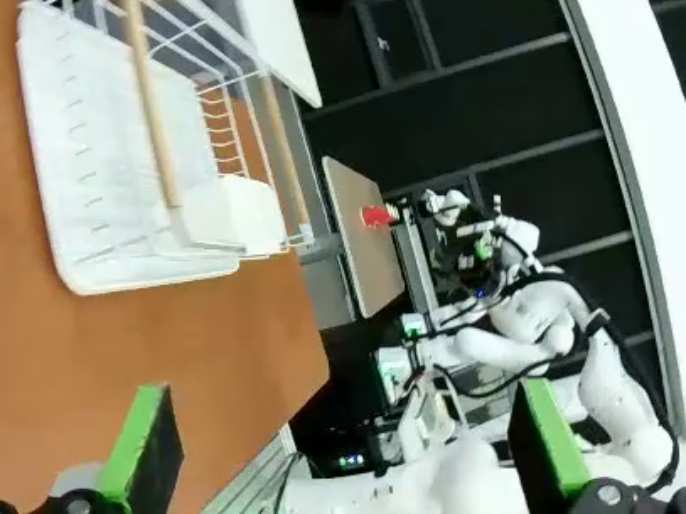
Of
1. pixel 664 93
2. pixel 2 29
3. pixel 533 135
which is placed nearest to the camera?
pixel 2 29

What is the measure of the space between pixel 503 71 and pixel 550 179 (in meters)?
0.930

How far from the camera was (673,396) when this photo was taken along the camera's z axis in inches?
172.97

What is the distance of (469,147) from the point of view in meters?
4.758

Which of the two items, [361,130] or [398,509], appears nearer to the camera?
[398,509]

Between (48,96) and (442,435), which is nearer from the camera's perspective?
(48,96)

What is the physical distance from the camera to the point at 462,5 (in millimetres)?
4585

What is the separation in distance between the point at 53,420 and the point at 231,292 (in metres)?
0.450

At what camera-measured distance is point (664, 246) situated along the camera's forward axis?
4.191 metres

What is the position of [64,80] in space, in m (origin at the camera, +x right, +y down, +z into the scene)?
(-0.298, -0.186, 0.589)

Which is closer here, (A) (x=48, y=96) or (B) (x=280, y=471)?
(A) (x=48, y=96)

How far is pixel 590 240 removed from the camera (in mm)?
4577

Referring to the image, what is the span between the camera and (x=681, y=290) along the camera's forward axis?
4.190 m

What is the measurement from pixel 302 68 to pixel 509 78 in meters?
3.286

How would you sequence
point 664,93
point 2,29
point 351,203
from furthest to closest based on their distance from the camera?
point 664,93 > point 351,203 > point 2,29

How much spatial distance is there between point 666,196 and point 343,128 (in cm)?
266.9

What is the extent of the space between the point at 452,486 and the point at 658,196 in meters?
3.928

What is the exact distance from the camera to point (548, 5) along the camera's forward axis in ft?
14.327

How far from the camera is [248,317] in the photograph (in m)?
0.931

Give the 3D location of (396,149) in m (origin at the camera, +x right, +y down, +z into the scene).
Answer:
(0.442, -0.879, 4.938)

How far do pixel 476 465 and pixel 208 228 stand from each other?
0.667 meters

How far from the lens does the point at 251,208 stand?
25.44 inches

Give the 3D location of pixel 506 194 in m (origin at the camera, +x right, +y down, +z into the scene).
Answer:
(1.299, -0.488, 4.730)
